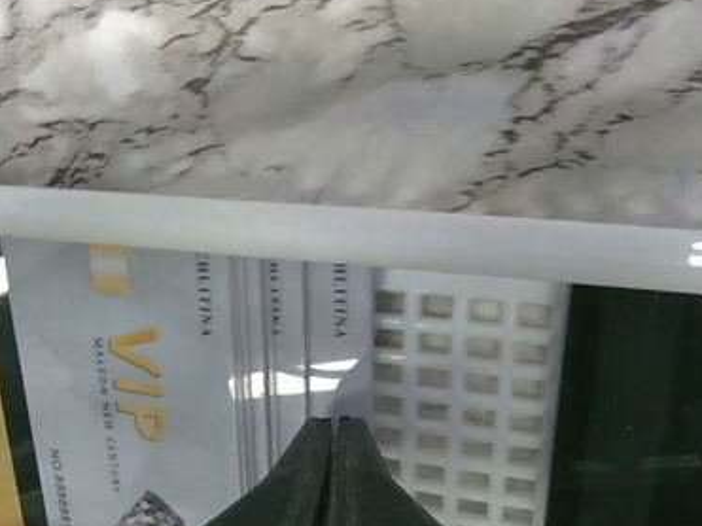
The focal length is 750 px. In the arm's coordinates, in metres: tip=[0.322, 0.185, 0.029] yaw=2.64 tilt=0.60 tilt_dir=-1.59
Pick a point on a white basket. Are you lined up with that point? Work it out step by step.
White basket: at (468, 345)
Where the gripper would land if it went straight down: (355, 410)
Error right in the picture ≈ 0.024 m
Error up in the picture ≈ 0.017 m
Picture right, in the arm's axes = (cos(yaw), sin(yaw)) = (cos(2.64), sin(2.64)) = (-0.877, 0.481)
Picture up, in the arm's axes = (-sin(yaw), cos(yaw)) = (-0.481, -0.877)
Move = error right · picture right + error up · picture up = 0.024 · (-0.877, 0.481) + 0.017 · (-0.481, -0.877) = (-0.029, -0.003) m
Goal = tip + move = (0.322, 0.185) + (-0.029, -0.003) = (0.293, 0.182) m
Distance to move = √((-0.029)² + (-0.003)²) = 0.029 m
Lined up (within 0.02 m)? 0.029 ≥ 0.02, so no
